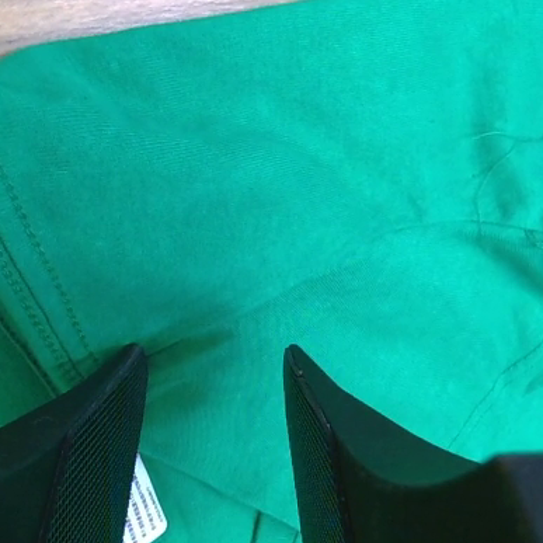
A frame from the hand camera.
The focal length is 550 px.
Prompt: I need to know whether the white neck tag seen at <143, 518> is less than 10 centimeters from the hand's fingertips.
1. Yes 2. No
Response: 1

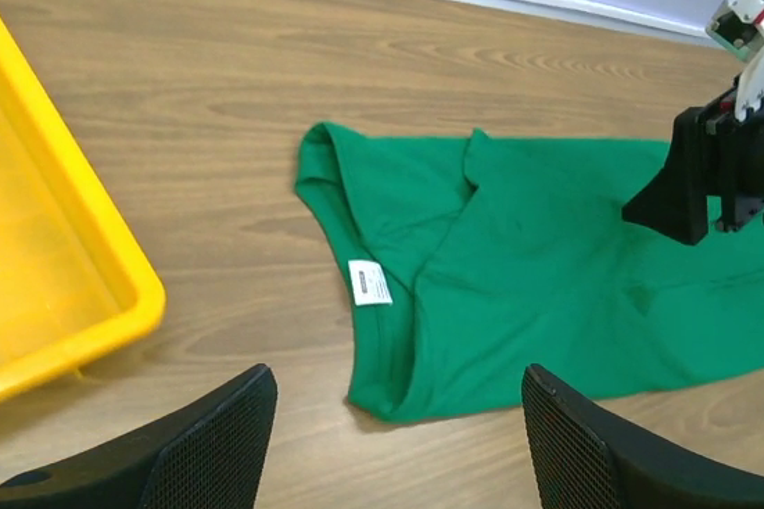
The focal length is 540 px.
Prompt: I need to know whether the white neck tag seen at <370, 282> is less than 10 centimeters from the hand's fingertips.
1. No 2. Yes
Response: 1

